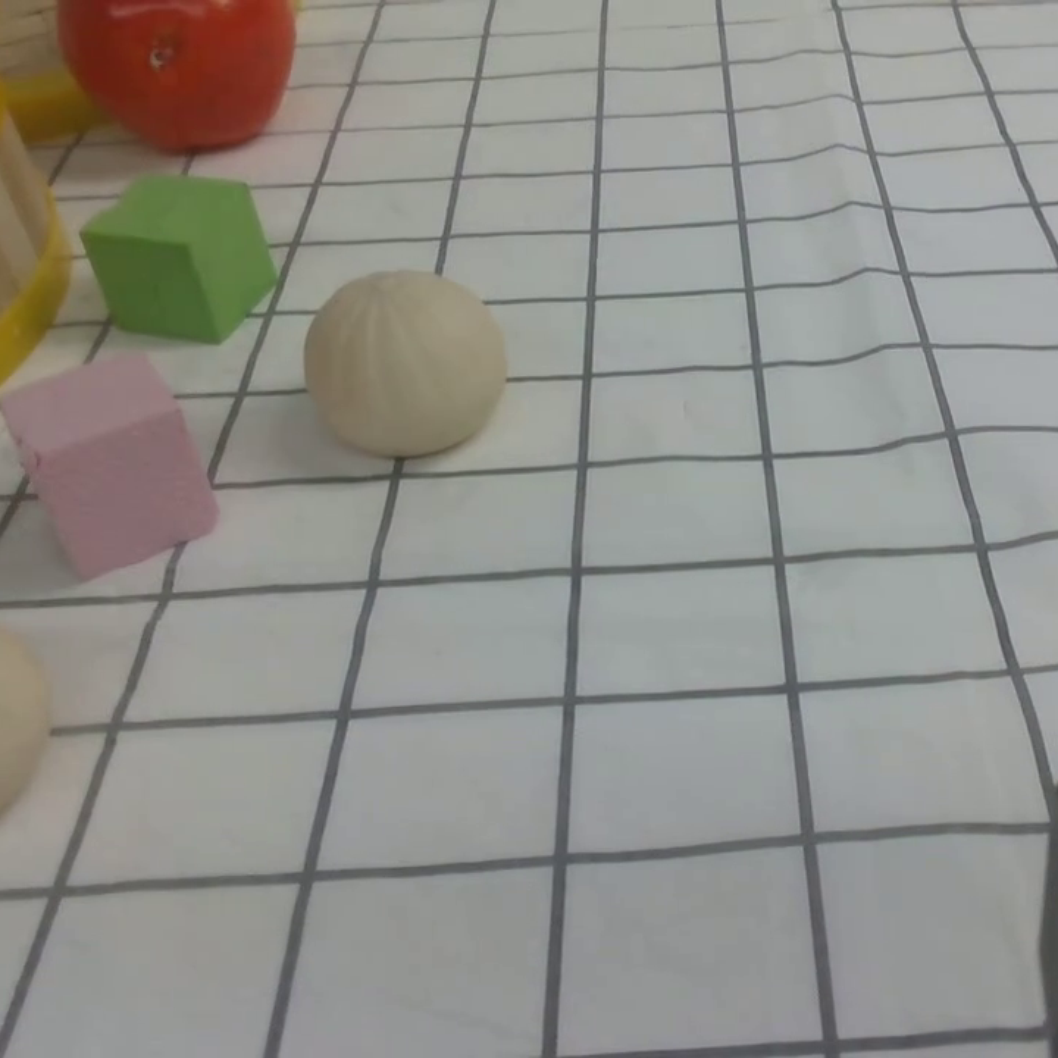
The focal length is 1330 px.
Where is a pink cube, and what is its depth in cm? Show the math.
Position in the image: (93, 420)
Edge pixels: (74, 370), (151, 556)
Span in the image = √((151 - 74)² + (556 - 370)²) = 201 px
Physical span ≈ 4.7 cm
Depth = focal length × physical span / span in the image = 1330 × 4.7 / 201 = 31.1 cm
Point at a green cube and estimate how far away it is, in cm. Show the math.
Position in the image: (178, 252)
Edge pixels: (152, 175), (210, 343)
Span in the image = √((210 - 152)² + (343 - 175)²) = 178 px
Physical span ≈ 5.2 cm
Depth = focal length × physical span / span in the image = 1330 × 5.2 / 178 = 38.9 cm
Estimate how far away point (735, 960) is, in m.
0.240
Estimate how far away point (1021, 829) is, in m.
0.256
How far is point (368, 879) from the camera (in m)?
0.256
